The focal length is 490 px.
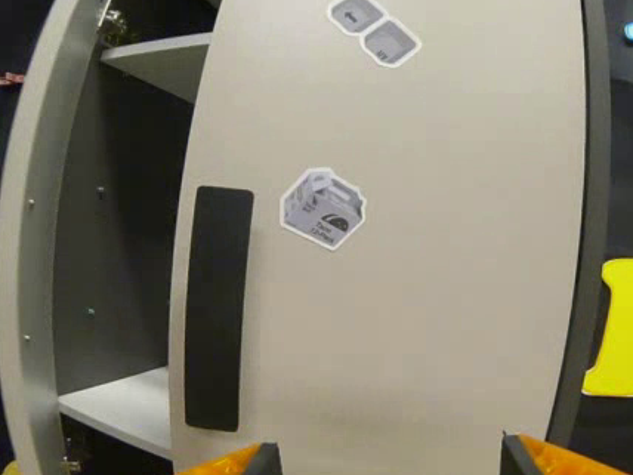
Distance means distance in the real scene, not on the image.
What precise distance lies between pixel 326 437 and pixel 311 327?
0.092 metres

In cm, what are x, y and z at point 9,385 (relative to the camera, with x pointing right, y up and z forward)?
(-31.0, -16.2, 37.6)

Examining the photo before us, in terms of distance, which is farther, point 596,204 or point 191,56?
point 191,56

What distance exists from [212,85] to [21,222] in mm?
230

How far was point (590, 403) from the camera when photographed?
0.784m

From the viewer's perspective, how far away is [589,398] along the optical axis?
78.5cm

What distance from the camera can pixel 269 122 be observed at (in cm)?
31.6

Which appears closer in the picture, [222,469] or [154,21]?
[222,469]

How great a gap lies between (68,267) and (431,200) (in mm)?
391

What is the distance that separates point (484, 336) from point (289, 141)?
7.71 inches

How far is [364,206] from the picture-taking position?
0.302 m

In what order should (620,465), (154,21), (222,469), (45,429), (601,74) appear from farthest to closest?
(620,465)
(154,21)
(45,429)
(601,74)
(222,469)

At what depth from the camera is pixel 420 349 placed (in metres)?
0.294

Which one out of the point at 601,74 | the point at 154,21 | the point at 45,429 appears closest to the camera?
the point at 601,74

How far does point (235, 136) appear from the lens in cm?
32.1

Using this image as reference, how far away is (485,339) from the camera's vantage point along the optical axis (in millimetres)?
284

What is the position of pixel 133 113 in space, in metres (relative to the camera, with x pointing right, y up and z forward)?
(-0.231, 0.172, 0.541)

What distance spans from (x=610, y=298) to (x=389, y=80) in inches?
29.74

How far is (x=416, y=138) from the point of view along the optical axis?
0.296 m

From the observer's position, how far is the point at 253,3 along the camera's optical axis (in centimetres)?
32.5

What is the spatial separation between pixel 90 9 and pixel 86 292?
35.2 centimetres

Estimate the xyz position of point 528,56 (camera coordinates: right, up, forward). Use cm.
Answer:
(14.3, 14.3, 28.1)

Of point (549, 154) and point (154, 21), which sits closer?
point (549, 154)
